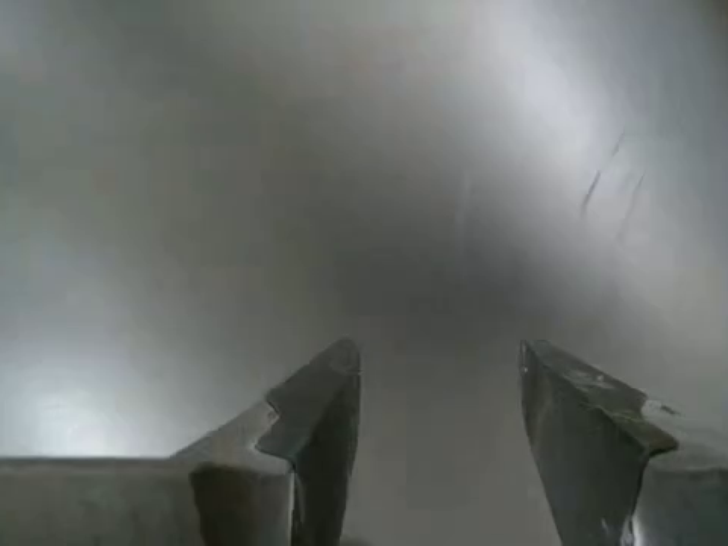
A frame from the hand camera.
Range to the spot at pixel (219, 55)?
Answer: Around 201 millimeters
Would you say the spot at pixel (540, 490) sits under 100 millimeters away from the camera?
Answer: No
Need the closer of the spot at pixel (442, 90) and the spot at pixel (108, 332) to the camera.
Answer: The spot at pixel (442, 90)
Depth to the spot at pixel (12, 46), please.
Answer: Around 225 millimeters
